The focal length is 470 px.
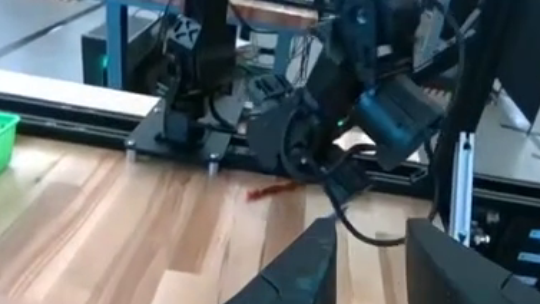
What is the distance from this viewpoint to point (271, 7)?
1596mm

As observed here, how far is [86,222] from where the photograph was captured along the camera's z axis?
515 mm

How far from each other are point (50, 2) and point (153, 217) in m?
4.22

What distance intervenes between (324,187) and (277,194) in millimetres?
130

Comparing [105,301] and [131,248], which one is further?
[131,248]

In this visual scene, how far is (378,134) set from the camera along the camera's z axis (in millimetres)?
416

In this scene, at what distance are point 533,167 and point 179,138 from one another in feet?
8.47

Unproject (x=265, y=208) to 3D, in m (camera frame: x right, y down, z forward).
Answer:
(-0.004, 0.070, 0.575)

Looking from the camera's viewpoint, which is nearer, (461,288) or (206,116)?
(461,288)

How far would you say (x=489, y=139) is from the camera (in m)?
2.88

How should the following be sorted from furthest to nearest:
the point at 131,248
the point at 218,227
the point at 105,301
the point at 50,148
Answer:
the point at 50,148 > the point at 218,227 > the point at 131,248 > the point at 105,301

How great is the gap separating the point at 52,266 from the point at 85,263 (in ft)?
0.09

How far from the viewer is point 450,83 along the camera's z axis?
22.00 inches

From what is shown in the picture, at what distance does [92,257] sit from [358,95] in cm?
30.2

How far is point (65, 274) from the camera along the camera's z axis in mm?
450

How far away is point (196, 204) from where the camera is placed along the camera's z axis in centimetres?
56.8

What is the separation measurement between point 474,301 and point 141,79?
6.450ft

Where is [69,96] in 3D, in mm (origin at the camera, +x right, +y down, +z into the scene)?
(-304, -84, 758)

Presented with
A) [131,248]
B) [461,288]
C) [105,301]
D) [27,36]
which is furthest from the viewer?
[27,36]

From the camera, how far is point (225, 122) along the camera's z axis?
2.265 ft

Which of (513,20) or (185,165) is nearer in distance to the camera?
(513,20)

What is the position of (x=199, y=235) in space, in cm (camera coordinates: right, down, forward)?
(-7.5, 9.1, 51.9)

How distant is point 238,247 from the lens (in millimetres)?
508
